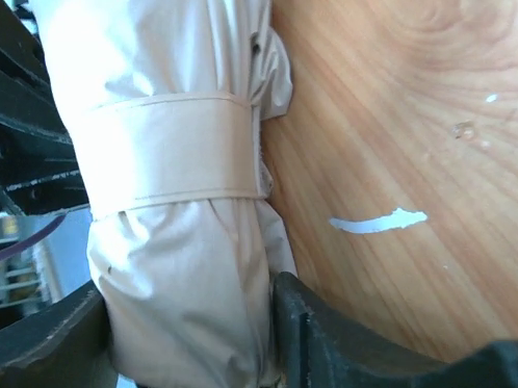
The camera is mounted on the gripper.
Tell the distance of the fingers tips to the strap. Roughly is fine.
48 millimetres
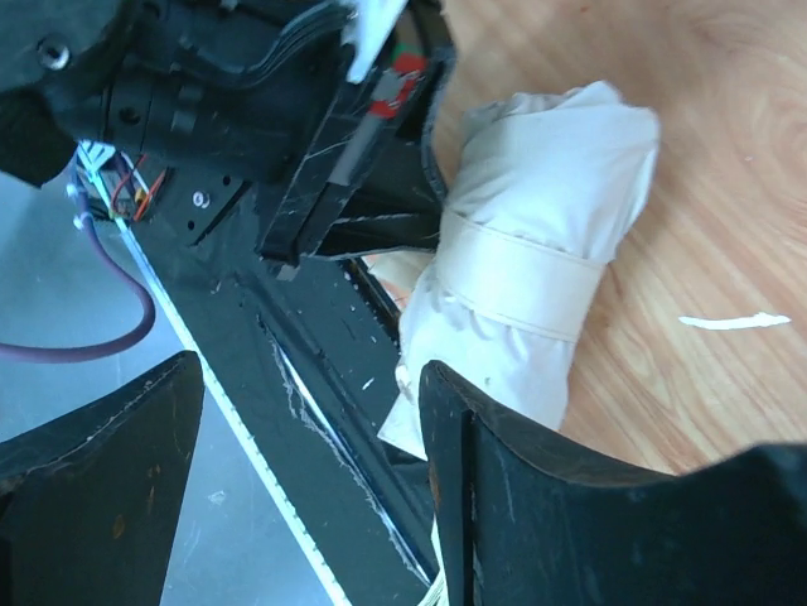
Tell the distance of the fingers tips to the strap at pixel column 526, row 284. Roughly is fine.
85 millimetres
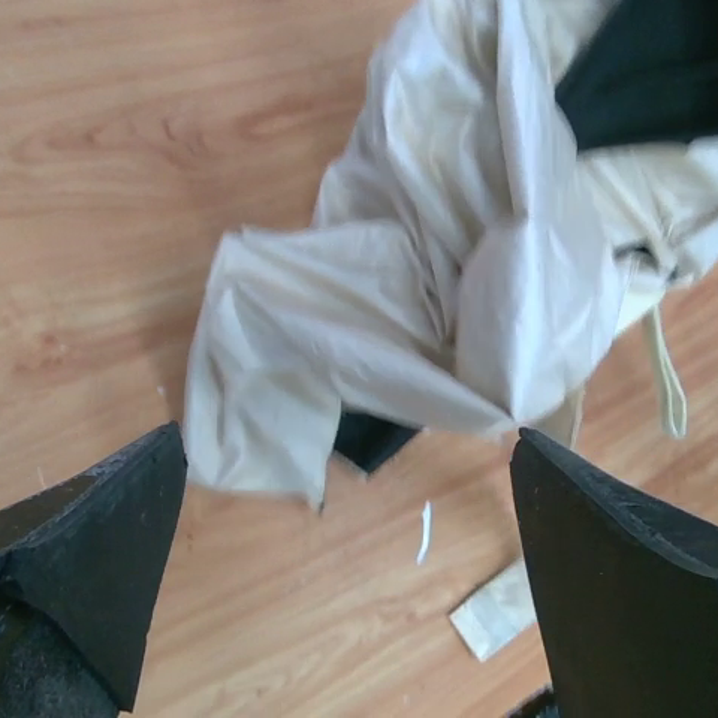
Tell the distance of the fingers tips to the fabric at pixel column 433, row 313. Roughly is fine.
101 millimetres
